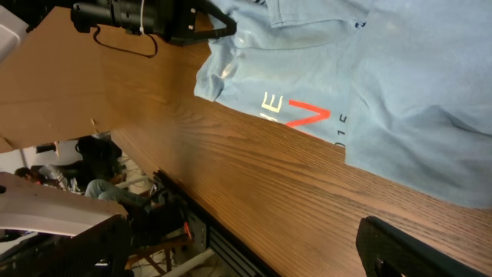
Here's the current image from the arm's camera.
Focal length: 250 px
The along-axis distance from the fingertips to the blue cloth at (371, 68) works out to 15.9 centimeters.
Seen from the wrist camera, the blue cloth at (371, 68) sits off the gripper axis vertically, at 3.5 centimeters up.
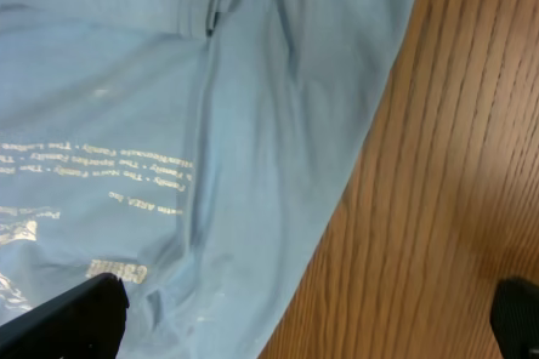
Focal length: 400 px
The along-axis distance from the fingertips to the t-shirt at (140, 148) works out to 15.8 centimeters.
